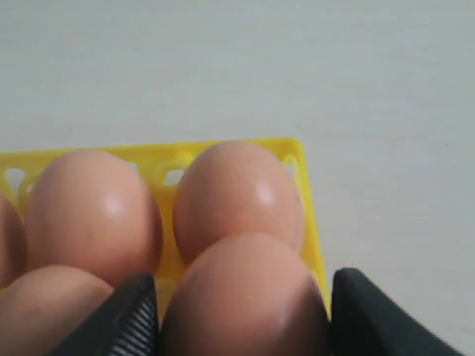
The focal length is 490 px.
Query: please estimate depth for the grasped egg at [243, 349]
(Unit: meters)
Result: 0.095 m
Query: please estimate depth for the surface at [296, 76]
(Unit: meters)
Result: 0.270 m
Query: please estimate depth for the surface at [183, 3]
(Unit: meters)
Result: 0.316 m
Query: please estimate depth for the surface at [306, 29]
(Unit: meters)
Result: 0.294 m
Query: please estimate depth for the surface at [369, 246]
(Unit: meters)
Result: 0.206 m
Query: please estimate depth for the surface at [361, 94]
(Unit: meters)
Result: 0.259 m
